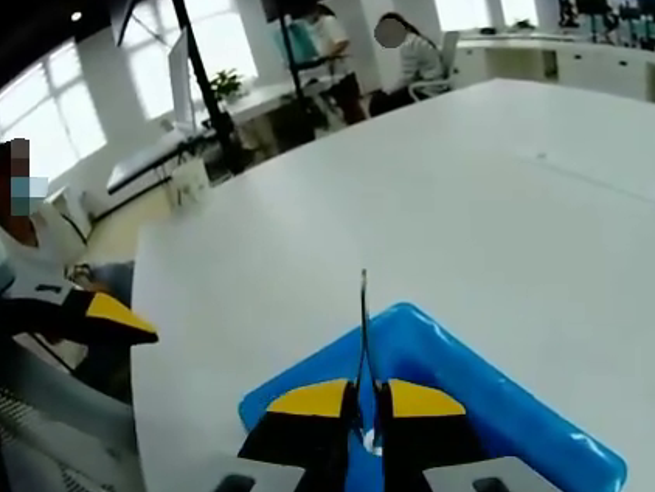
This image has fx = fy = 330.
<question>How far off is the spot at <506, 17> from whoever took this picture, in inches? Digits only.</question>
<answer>159.0</answer>
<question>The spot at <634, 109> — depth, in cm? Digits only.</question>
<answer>46.5</answer>
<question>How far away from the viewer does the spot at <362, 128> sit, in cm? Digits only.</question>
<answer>74.1</answer>
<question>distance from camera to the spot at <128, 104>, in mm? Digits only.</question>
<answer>3105</answer>
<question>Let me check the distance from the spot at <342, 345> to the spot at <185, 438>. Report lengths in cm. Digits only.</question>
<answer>15.4</answer>
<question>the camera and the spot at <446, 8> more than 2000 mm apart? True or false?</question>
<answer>true</answer>
